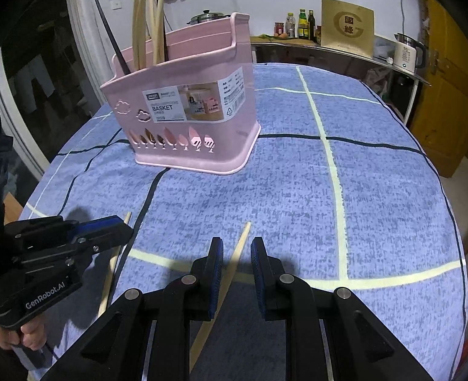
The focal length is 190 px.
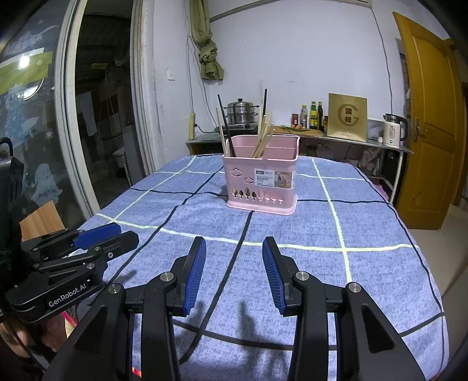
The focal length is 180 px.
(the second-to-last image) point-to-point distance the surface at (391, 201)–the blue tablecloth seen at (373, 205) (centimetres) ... 2.3
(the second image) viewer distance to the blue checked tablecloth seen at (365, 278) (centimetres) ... 17.6
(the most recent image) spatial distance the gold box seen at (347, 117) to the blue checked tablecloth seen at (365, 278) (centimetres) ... 115.4
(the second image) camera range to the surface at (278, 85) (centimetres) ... 140.0
